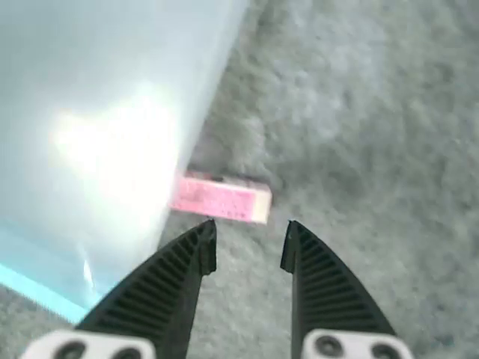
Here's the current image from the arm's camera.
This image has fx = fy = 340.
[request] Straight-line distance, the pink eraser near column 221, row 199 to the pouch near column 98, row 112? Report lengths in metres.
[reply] 0.070 metres
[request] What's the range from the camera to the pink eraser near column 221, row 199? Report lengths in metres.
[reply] 0.160 metres
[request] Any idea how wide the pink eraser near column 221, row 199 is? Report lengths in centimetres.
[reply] 2.0 centimetres
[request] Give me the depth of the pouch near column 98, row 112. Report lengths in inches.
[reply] 6.2 inches
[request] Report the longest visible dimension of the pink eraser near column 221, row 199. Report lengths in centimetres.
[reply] 4.7 centimetres
